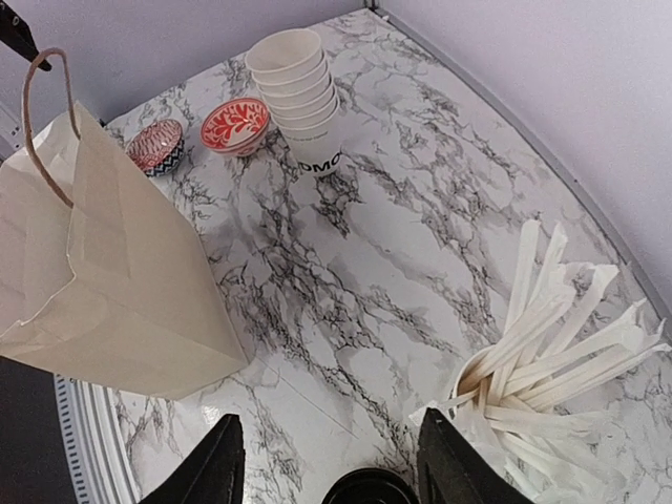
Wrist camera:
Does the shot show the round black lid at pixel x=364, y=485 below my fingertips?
yes

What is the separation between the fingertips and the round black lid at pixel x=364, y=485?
9.4 in

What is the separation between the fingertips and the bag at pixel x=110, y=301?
7.0 in

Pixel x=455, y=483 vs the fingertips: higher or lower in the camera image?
lower

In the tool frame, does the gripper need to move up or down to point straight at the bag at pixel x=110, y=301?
down

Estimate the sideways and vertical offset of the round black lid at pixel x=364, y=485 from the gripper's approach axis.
right by 1.3 in, down by 8.5 in

